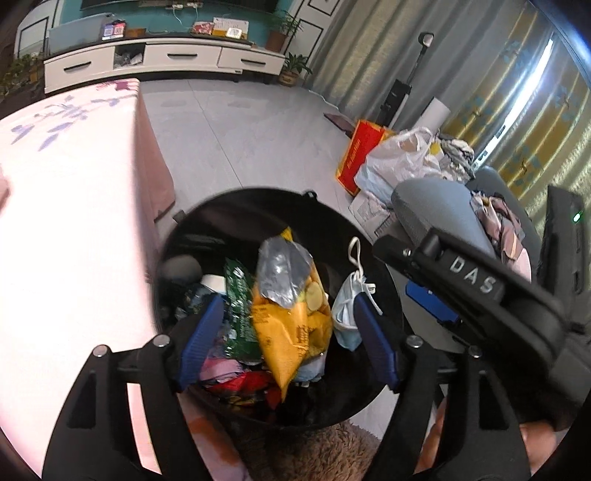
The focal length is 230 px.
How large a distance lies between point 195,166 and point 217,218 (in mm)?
739

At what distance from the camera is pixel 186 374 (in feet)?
0.217

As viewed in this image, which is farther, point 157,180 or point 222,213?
point 157,180

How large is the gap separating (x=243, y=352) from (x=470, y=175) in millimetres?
1265

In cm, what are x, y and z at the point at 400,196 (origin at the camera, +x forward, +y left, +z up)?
(52.1, -28.6, 10.9)

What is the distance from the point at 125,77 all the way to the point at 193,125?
98.6cm

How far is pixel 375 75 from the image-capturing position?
1570mm

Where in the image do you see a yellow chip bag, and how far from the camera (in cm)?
(291,325), 14.4 cm

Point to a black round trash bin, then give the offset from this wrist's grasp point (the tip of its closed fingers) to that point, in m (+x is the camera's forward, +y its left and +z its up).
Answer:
[207,225], offset (0.072, 0.075, 0.048)

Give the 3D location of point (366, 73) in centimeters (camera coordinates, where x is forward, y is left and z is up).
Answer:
(163.4, -75.0, 157.2)

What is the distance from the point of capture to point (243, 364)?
21.2 centimetres

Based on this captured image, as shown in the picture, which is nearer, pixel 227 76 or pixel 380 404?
pixel 380 404

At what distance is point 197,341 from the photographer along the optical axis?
0.080 meters

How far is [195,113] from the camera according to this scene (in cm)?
107.4

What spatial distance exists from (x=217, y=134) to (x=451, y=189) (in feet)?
3.466

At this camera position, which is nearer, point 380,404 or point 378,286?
point 378,286

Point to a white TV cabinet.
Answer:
[159, 59]

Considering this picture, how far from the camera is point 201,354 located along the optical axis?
0.082 meters

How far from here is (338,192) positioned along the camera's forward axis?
3.467 ft

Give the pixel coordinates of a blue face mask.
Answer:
[347, 318]

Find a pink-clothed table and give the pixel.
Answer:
(66,207)

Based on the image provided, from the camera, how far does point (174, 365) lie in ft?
0.209
